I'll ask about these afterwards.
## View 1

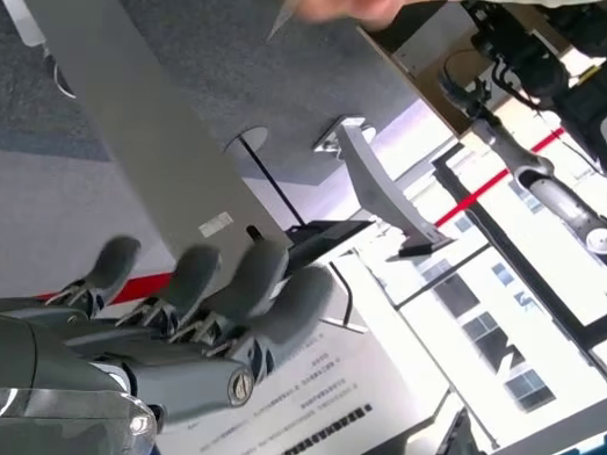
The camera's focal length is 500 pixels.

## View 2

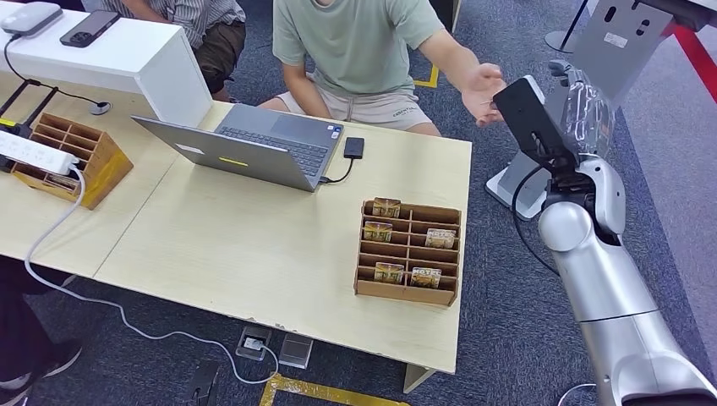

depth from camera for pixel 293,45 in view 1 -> 2.36 meters
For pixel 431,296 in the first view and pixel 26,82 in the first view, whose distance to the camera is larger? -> Pixel 431,296 in the first view
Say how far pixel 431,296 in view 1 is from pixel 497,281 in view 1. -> 0.77 meters
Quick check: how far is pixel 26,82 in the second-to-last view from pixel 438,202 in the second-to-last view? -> 5.36 meters
